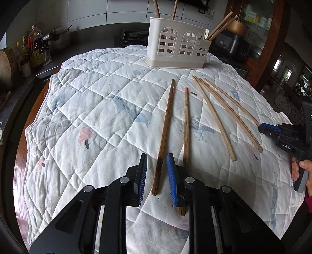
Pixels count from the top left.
Of pixel (141, 214) and the dark chopstick at pixel (164, 135), is the latter farther from the camera?
A: Yes B: No
A
Is pixel (127, 226) at a shallower depth than pixel (159, 155)?
A: Yes B: No
A
Estimate the real-world distance between pixel (68, 188) and the dark chopstick at pixel (164, 135).
A: 6 inches B: 3 inches
A
Guess how far pixel (205, 54) is from the lens.
A: 7 inches B: 4 inches C: 12 inches
C
So how far away from us is pixel (68, 188) in this picture?
A: 4 inches B: 6 inches
A
how far pixel (205, 54) from pixel (127, 226)
A: 33 inches B: 17 inches
B
